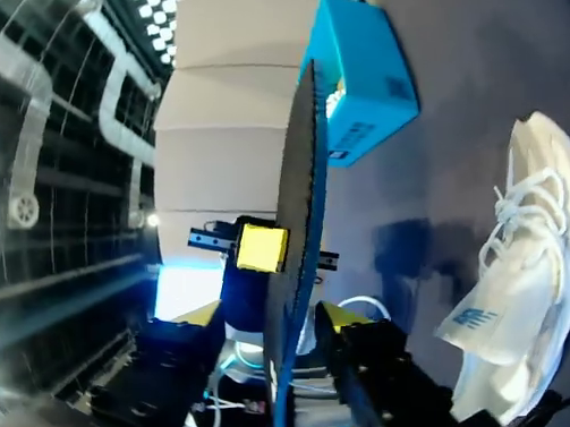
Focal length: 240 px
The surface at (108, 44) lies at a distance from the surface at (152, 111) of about 8.5 feet.
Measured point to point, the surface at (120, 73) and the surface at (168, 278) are 17.3 feet apart.
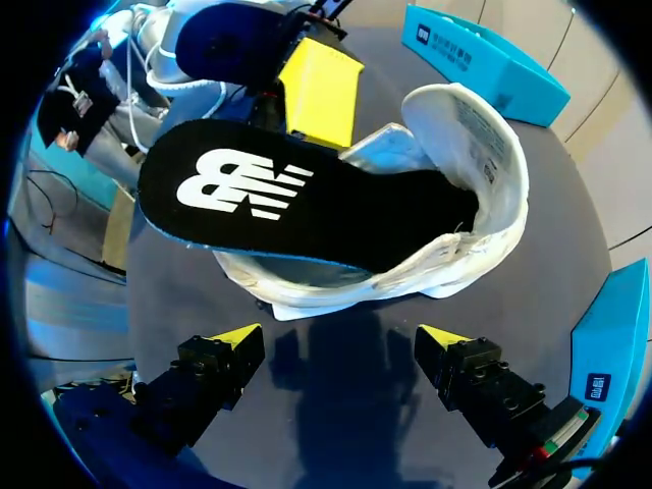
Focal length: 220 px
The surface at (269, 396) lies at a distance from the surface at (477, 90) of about 1.8 feet.
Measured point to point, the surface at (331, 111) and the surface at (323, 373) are 0.6 feet apart.
